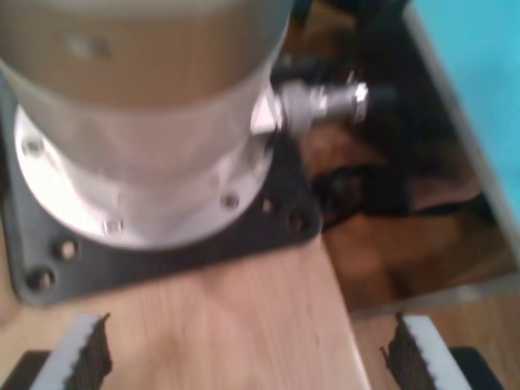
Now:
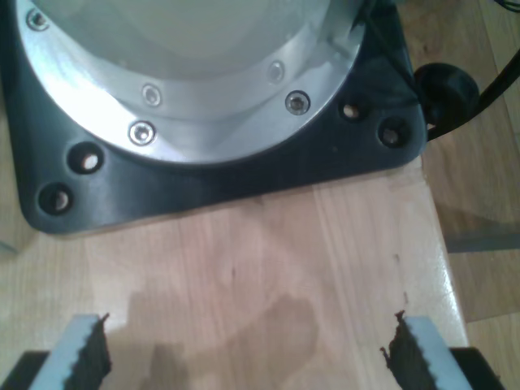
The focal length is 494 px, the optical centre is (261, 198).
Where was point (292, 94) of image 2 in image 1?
[225, 196]
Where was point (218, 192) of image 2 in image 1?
[171, 267]
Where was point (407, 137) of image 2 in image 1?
[309, 221]
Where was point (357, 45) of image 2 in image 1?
[269, 162]
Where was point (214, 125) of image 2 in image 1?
[168, 218]
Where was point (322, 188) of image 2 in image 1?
[250, 261]
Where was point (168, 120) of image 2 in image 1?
[133, 216]
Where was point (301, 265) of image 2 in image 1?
[236, 321]
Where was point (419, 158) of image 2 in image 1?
[319, 235]
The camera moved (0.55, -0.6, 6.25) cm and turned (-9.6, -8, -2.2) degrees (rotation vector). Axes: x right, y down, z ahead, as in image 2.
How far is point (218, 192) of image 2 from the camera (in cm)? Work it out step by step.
In image 1: (171, 267)
Lens distortion: small
With the camera's turn undone = (171, 267) rotated by (9.6, 8, 2.2) degrees = (241, 181)
Parallax in x = 241 - 218 = 23 px
Pixels from centre = 241 - 261 = -20 px
Depth = (focal length * move right - pixels from centre * move ahead) / parallax = (494 * 0.55 - (-20) * 6.25) / 23 = (271.7 - (-125)) / 23 = 396.7 / 23 = 17.2 cm
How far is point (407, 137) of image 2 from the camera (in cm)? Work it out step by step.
In image 1: (309, 221)
Lens distortion: small
With the camera's turn undone = (309, 221) rotated by (9.6, 8, 2.2) degrees = (381, 141)
Parallax in x = 381 - 407 = -26 px
Pixels from centre = 381 - 261 = 120 px
Depth = (focal length * move right - pixels from centre * move ahead) / parallax = (494 * 0.55 - 120 * 6.25) / (-26) = (271.7 - 750) / (-26) = -478.3 / (-26) = 18.4 cm
